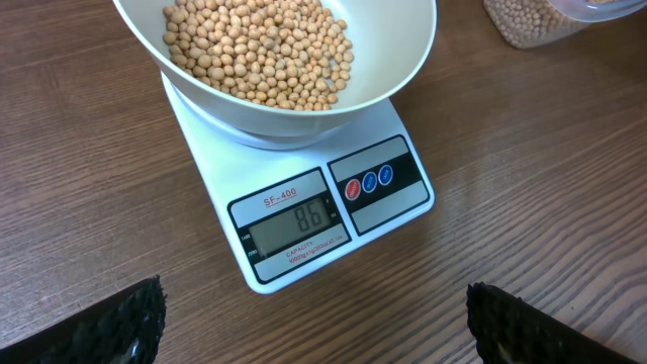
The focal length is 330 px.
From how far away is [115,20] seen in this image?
24.3 centimetres

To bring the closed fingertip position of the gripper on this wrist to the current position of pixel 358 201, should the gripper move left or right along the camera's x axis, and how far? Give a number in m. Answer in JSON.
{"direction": "right", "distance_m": 0.025}

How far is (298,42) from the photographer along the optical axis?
0.214m

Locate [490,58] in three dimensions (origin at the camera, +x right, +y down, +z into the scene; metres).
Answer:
(0.170, -0.127, 0.333)

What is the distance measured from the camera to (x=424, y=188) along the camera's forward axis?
0.250m

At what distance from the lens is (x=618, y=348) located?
27.1cm

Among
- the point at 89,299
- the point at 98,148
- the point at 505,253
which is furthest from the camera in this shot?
the point at 505,253

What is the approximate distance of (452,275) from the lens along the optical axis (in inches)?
9.94

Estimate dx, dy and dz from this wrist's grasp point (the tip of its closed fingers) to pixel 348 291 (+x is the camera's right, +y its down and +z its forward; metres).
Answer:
(0.018, 0.042, 0.134)

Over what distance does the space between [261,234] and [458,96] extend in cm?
22.3

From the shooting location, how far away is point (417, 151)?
277mm

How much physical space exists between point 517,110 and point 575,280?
0.163 m

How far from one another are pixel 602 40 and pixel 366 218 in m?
0.393

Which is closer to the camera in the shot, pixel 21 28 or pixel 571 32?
pixel 21 28

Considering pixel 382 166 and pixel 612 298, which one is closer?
pixel 382 166

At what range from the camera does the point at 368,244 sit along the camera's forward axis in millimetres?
243

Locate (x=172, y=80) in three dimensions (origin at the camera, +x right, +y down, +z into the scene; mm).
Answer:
(-70, -47, 150)

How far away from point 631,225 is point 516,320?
1.135 ft

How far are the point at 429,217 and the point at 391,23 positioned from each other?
0.479 ft

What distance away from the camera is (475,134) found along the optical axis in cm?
29.8

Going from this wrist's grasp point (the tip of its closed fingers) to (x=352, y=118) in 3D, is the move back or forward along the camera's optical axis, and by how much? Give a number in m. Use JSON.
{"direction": "forward", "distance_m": 0.074}

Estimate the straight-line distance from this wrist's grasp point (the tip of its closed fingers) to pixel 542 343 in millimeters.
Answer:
54

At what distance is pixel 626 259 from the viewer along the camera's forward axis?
0.986ft

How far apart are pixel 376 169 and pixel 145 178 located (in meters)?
0.159

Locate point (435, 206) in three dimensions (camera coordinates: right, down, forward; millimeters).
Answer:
(90, 19, 266)

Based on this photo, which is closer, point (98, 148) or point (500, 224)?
point (98, 148)

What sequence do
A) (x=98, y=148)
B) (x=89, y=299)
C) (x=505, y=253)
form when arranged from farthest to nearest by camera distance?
(x=505, y=253)
(x=98, y=148)
(x=89, y=299)
